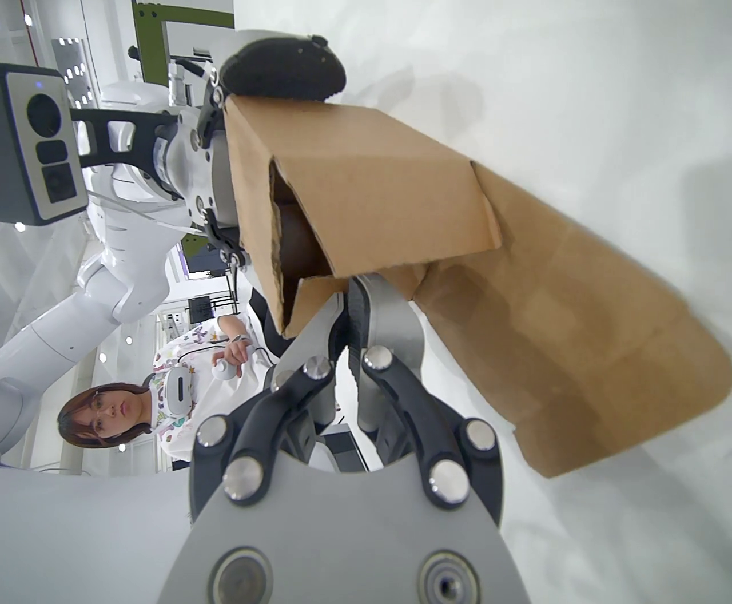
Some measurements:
Question: How far back from the lens is point <419, 185> (inches)?
Answer: approx. 3.6 inches

Question: From where this photo was taken, how far away is point <172, 421> (inches)?
Answer: approx. 31.0 inches

Question: How far does point <339, 503> lie from the point of view of this shot (inches)?
Answer: approx. 2.1 inches

Question: Find the distance between point <95, 325> and the camera. Answer in inches.
Answer: approx. 15.6 inches

Question: What's the z-distance of point <79, 293> from the camera (inches)?
Answer: approx. 15.2 inches

Question: What's the distance to point <611, 135> from the camera position (inches)?
Answer: approx. 2.6 inches

Question: How far away from the viewer does point <261, 194> sit (inches)?
Answer: approx. 3.6 inches

